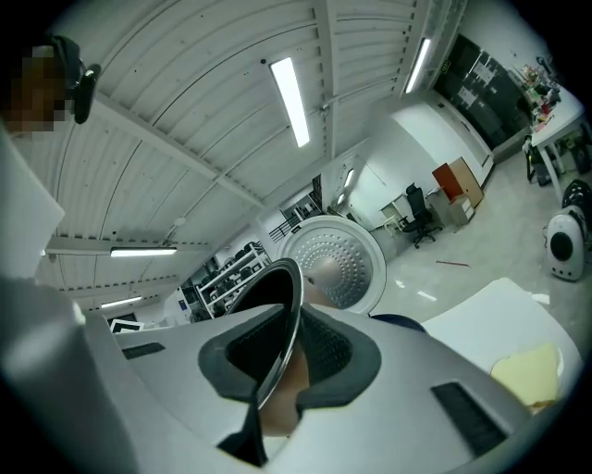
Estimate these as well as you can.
Distance of the spot at pixel column 173, row 263 from camera < 2 metres? True or false?
false
From where the camera is, is the spot at pixel column 412, row 148 the more distant one compared to the spot at pixel column 198, row 259? True or false?
false
What's the depth to the spot at pixel column 394, row 307?
roughly 1.38 metres
What's the as-the-crow-flies distance from the spot at pixel column 414, row 173 to the spot at pixel column 173, row 263?
roughly 6.33 metres
Is the spot at pixel column 375, row 140 set back farther from the camera than the spot at pixel column 385, row 303? True or false?
true
Could you estimate how far the spot at pixel column 414, row 173 is from the camera?
roughly 2.32 metres
How distant is the spot at pixel column 394, row 307 from the spot at pixel column 412, row 148?
roughly 2.90 metres
